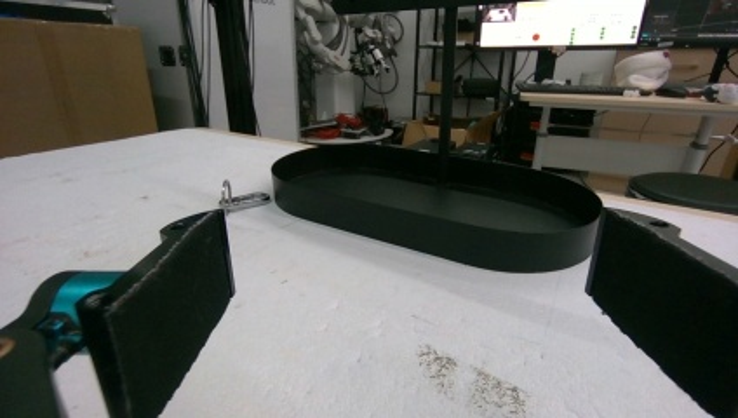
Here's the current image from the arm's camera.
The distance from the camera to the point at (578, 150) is 1.66 meters.
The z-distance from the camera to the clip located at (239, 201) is 0.35 meters.
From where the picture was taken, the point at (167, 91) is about 2.31 meters away.
